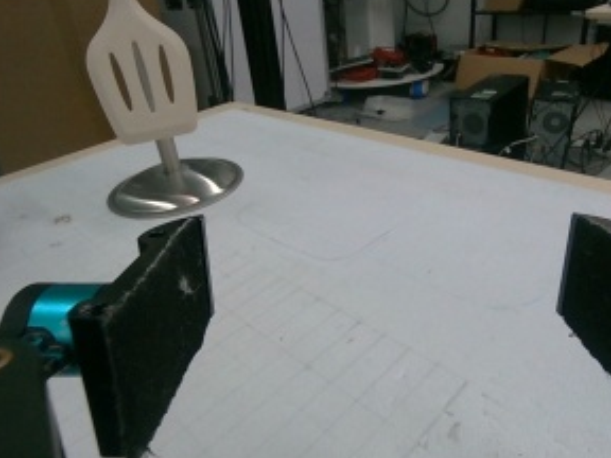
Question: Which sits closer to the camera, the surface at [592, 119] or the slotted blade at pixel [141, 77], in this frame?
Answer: the slotted blade at pixel [141, 77]

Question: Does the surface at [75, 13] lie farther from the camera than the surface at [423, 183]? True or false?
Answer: true

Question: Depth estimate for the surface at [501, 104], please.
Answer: approximately 169.1 cm

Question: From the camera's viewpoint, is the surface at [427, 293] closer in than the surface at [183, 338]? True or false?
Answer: false

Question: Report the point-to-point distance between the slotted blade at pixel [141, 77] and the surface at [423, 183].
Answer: approximately 29.6 cm

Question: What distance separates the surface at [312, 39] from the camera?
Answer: approximately 270.5 cm

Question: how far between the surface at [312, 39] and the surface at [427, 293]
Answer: approximately 266.0 cm

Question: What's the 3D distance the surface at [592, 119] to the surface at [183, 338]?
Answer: approximately 264.5 cm

